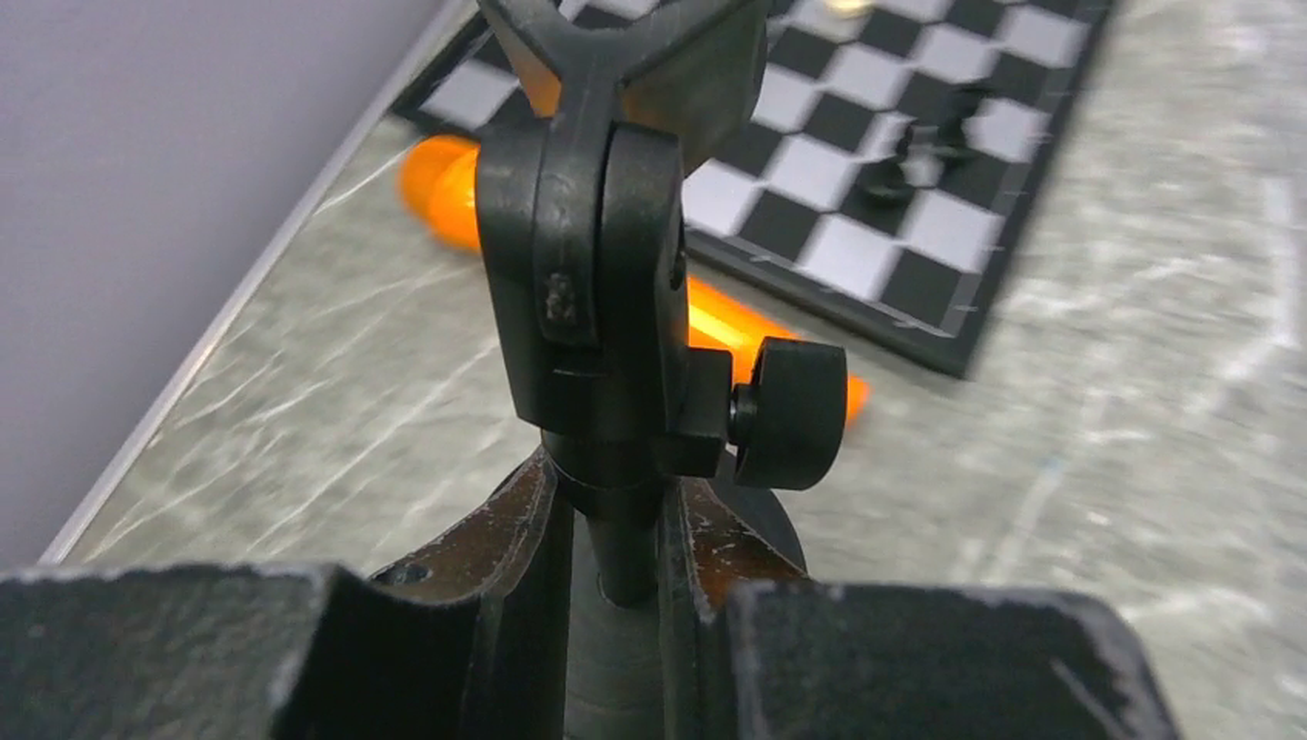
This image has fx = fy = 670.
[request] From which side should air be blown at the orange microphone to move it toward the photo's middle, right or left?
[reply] Left.
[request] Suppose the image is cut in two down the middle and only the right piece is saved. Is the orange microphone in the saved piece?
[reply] No.
